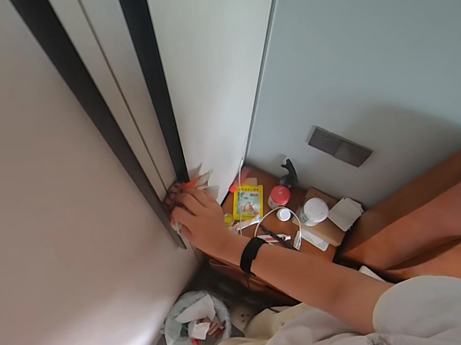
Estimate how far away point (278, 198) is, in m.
0.98
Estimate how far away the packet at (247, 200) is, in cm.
104.2
